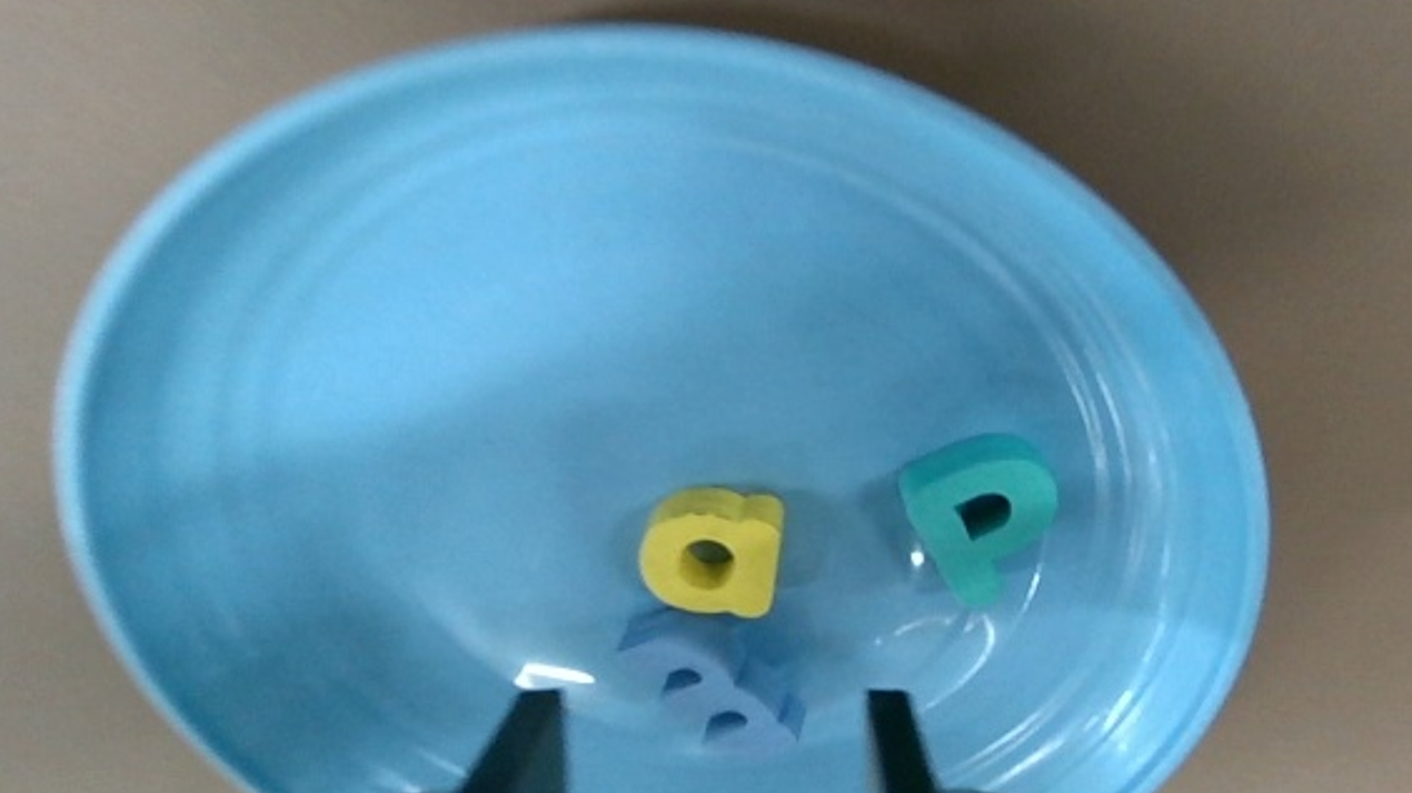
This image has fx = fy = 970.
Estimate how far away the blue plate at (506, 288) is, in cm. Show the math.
Physical size ≈ 18.6 cm
Edges: (110, 262), (1221, 700)
Size in pixels = sqrt((1221 - 110)^2 + (700 - 262)^2) = 1194 px
Depth = focal length * physical size / size in pixels = 970 * 18.6 / 1194 = 15.1 cm
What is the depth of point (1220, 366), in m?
0.137
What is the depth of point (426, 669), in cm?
19.4
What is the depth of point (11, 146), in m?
0.153
